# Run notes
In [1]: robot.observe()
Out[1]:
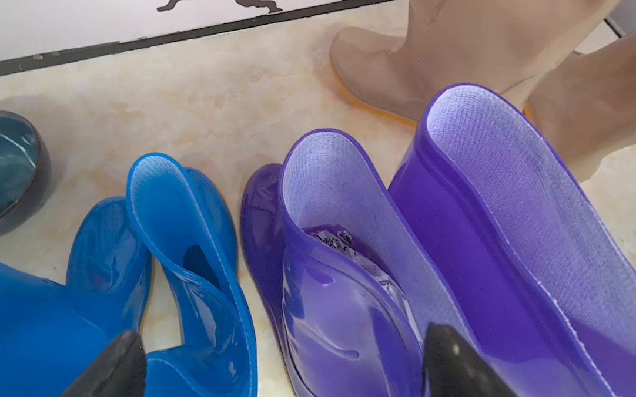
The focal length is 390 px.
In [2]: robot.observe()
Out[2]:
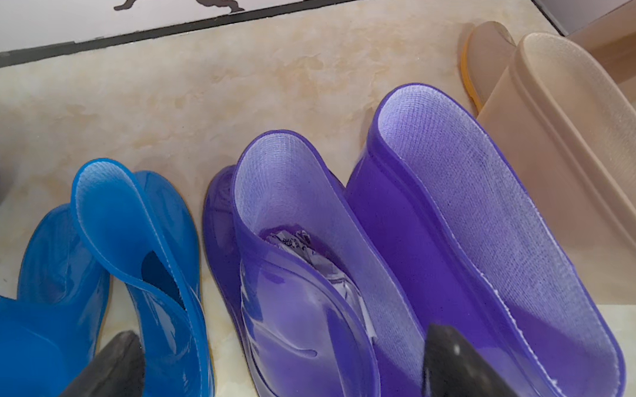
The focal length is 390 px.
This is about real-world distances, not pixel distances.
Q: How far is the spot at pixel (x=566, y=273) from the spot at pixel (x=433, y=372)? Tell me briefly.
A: About 0.141 m apart.
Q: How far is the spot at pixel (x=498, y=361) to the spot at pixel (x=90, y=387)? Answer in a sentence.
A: My estimate is 0.190 m.
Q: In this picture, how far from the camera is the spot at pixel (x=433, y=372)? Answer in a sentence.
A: It's 0.102 m away.
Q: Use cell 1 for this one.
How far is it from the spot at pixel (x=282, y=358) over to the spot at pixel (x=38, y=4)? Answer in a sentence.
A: The distance is about 0.525 m.
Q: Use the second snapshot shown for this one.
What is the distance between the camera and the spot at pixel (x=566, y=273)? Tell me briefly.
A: 0.210 m or so.
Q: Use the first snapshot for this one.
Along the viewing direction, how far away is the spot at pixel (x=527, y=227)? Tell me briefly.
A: 0.238 m from the camera.
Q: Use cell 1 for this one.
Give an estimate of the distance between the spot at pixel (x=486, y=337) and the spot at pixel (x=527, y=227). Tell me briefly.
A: Around 0.061 m, point to point.
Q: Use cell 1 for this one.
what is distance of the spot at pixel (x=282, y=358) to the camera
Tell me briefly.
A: Roughly 0.424 m.
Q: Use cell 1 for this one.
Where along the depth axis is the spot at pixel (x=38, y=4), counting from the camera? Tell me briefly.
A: 0.469 m from the camera.
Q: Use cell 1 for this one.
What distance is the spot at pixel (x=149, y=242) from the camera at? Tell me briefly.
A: 0.179 m.
